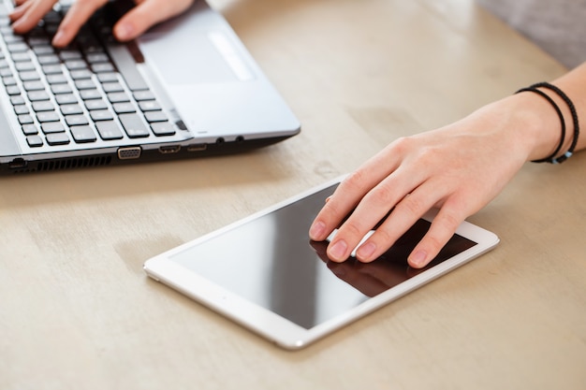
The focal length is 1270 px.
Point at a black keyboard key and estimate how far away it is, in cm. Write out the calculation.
Position in the image: (127, 67)
Opposite edges: (112, 45), (141, 89)
Apparent size = √((141 − 112)² + (89 − 45)²) = 53 px
Real size ≈ 4.1 cm
Distance from the camera = focal length × real size ÷ apparent size = 1270 × 4.1 ÷ 53 = 98.2 cm
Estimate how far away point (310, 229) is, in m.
0.841
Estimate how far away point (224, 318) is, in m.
0.775
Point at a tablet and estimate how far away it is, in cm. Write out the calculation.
Position in the image: (301, 272)
Opposite edges: (153, 278), (495, 244)
Apparent size = √((495 − 153)² + (278 − 244)²) = 344 px
Real size ≈ 21.7 cm
Distance from the camera = focal length × real size ÷ apparent size = 1270 × 21.7 ÷ 344 = 80.1 cm
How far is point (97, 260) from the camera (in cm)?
81.3
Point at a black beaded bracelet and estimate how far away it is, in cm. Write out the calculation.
Position in the image: (562, 120)
Opposite edges: (548, 82), (566, 159)
Apparent size = √((566 − 548)² + (159 − 82)²) = 79 px
Real size ≈ 6.0 cm
Distance from the camera = focal length × real size ÷ apparent size = 1270 × 6.0 ÷ 79 = 96.5 cm
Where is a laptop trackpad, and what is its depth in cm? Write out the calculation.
Position in the image: (195, 58)
Opposite edges: (140, 50), (248, 66)
Apparent size = √((248 − 140)² + (66 − 50)²) = 109 px
Real size ≈ 8.7 cm
Distance from the camera = focal length × real size ÷ apparent size = 1270 × 8.7 ÷ 109 = 101.4 cm
